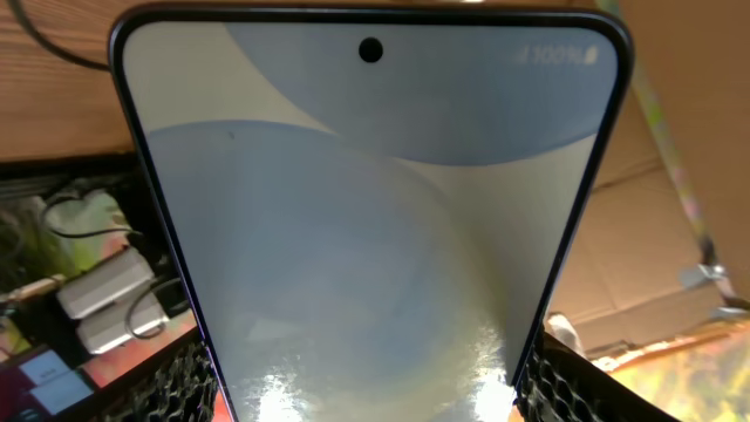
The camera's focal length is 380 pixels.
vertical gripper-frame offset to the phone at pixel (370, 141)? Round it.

2 inches up

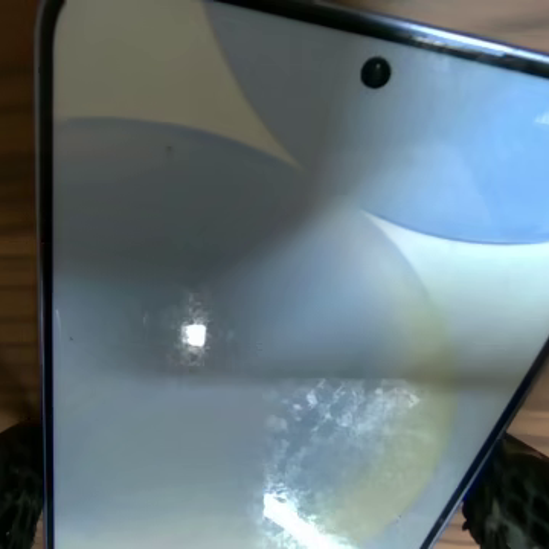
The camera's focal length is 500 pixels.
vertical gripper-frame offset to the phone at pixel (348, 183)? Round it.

2 inches up

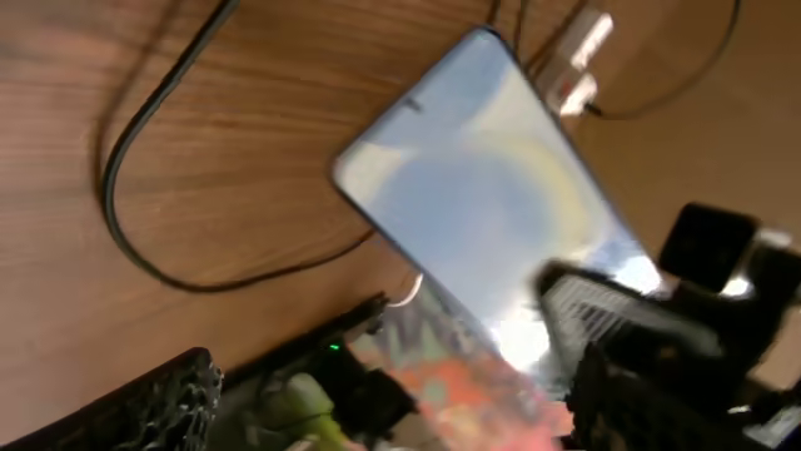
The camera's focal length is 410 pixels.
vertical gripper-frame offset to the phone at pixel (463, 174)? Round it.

1 inch up

